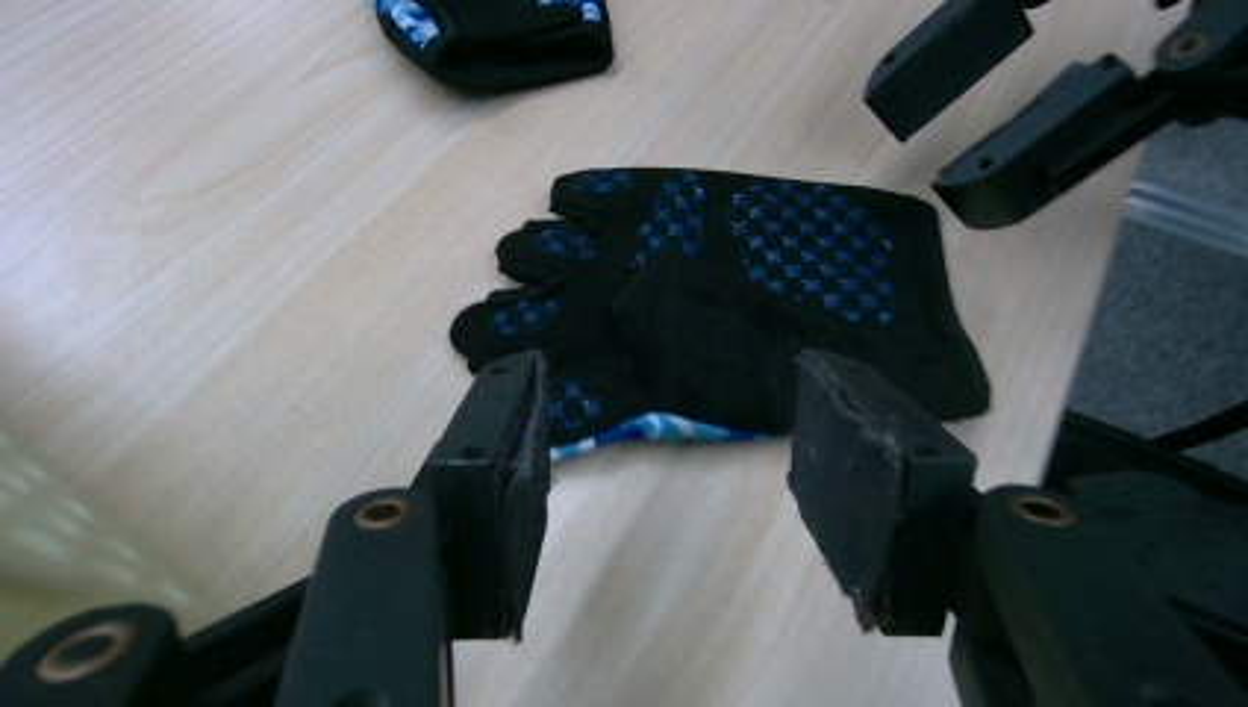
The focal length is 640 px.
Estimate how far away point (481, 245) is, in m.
0.186
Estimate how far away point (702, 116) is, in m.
0.214
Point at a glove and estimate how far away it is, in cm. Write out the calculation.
Position in the image: (493, 45)
Edge pixels: (395, 45), (610, 45)
Size in the image = 610 - 395 = 215 px
Actual size ≈ 7.5 cm
Distance = focal length * actual size / size in the image = 640 * 7.5 / 215 = 22.3 cm
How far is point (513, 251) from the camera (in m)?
0.179
